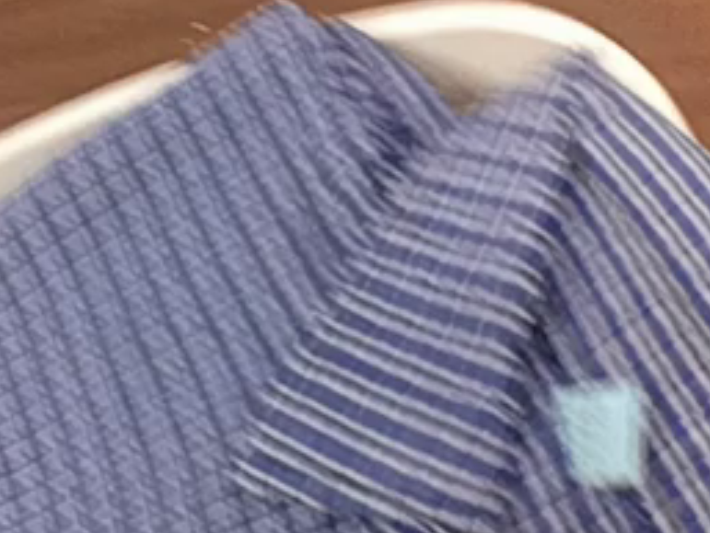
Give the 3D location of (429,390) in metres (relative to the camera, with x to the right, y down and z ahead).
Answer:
(0.015, 0.025, 0.190)

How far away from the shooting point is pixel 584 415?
0.183 m

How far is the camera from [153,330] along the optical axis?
0.220 m

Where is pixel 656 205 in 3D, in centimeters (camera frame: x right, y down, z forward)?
(6.5, -1.3, 19.5)

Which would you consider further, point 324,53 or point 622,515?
point 324,53

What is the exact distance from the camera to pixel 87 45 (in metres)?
0.402

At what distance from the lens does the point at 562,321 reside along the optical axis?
0.644 ft

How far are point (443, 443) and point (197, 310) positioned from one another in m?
0.069

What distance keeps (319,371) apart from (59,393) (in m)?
0.067

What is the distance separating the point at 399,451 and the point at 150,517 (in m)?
0.057

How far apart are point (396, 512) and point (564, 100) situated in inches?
3.97

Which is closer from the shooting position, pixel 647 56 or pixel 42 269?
pixel 42 269

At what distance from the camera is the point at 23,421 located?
218 mm

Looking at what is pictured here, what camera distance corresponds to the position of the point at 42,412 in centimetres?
21.7

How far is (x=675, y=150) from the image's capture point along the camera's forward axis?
0.645ft

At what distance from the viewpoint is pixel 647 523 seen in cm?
17.3

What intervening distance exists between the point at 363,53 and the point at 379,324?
0.079 metres

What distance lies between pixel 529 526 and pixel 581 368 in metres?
0.034

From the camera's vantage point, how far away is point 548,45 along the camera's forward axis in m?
0.239

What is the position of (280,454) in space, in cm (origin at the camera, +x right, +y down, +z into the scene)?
(-1.6, 4.0, 19.5)

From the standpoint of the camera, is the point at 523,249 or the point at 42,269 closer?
the point at 523,249

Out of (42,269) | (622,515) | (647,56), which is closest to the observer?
(622,515)

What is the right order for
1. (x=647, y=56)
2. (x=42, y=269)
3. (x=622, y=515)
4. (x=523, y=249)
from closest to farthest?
1. (x=622, y=515)
2. (x=523, y=249)
3. (x=42, y=269)
4. (x=647, y=56)
